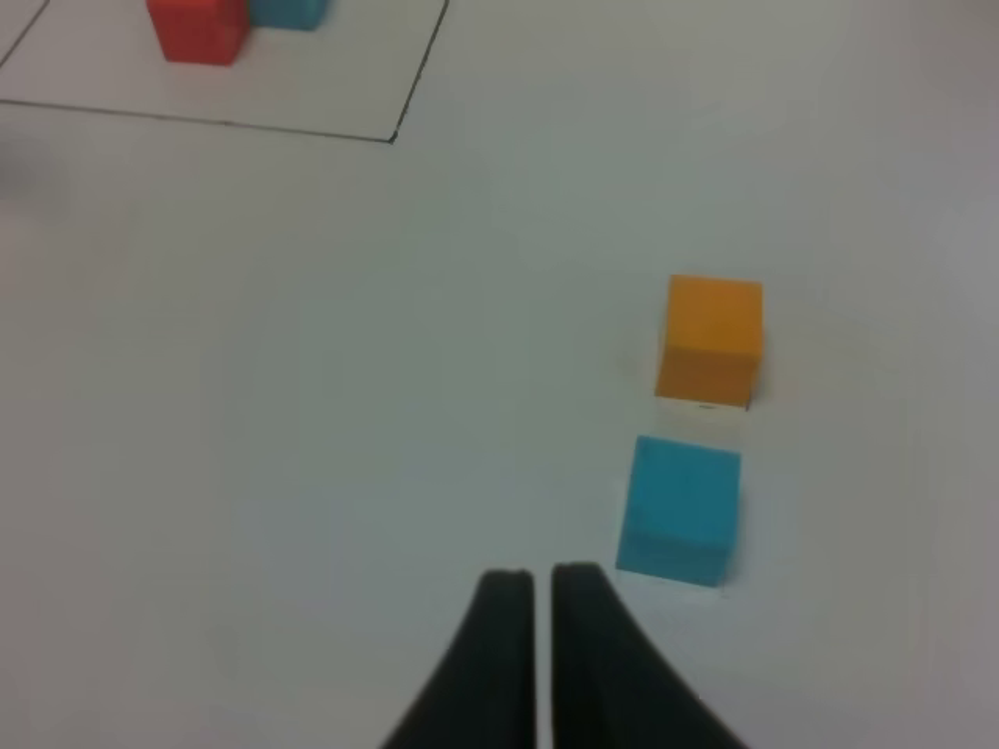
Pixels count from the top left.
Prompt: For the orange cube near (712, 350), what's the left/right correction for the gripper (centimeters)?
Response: Right: 8.7 cm

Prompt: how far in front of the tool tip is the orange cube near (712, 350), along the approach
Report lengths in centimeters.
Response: 26.8 cm

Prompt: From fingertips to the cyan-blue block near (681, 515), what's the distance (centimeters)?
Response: 24.0 cm

